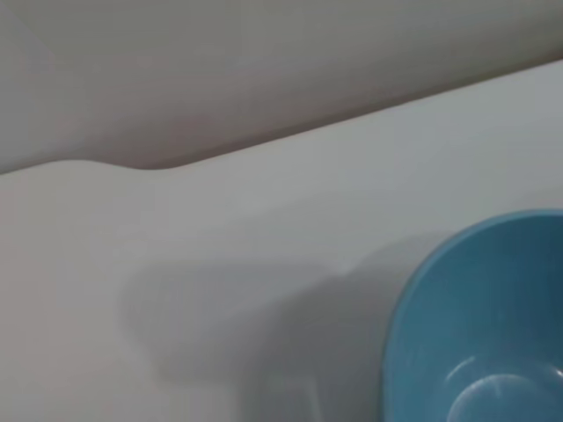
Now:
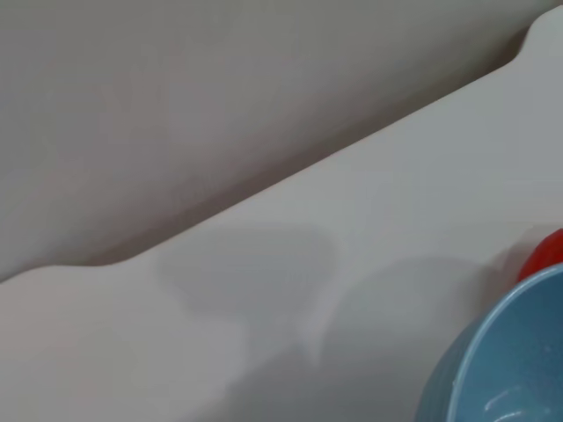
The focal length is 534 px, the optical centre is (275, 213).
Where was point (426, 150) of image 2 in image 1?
[503, 112]
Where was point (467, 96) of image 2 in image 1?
[549, 68]
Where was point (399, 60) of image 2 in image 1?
[485, 14]
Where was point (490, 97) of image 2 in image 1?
out of view
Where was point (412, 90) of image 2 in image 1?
[485, 60]
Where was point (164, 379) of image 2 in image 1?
[192, 297]
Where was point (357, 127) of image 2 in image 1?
[423, 89]
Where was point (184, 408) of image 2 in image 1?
[211, 331]
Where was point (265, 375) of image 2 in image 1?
[308, 311]
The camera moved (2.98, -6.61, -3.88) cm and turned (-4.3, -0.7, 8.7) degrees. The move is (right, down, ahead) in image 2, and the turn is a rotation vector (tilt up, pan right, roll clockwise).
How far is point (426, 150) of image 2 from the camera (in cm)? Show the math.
Match in image 1: (503, 112)
Lens distortion: small
With the camera's turn undone = (503, 112) rotated by (4.3, 0.7, -8.7) degrees = (494, 34)
Shift in y = 34 - 150 = -116 px
Pixels from centre = 34 - 213 = -179 px
Depth = (focal length × move down - pixels from centre × move ahead) / shift = (534 × (-6.61) - (-179) × (-3.88)) / (-116) = (-3529.74 - 694.52) / (-116) = -4224.26 / (-116) = 36.4 cm
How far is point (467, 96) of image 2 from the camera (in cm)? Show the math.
Match in image 1: (549, 68)
Lens distortion: small
With the camera's turn undone = (549, 68) rotated by (4.3, 0.7, -8.7) degrees = (536, -19)
Shift in y = -19 - 96 = -115 px
Pixels from centre = -19 - 213 = -232 px
Depth = (focal length × move down - pixels from centre × move ahead) / shift = (534 × (-6.61) - (-232) × (-3.88)) / (-115) = (-3529.74 - 900.16) / (-115) = -4429.9 / (-115) = 38.5 cm
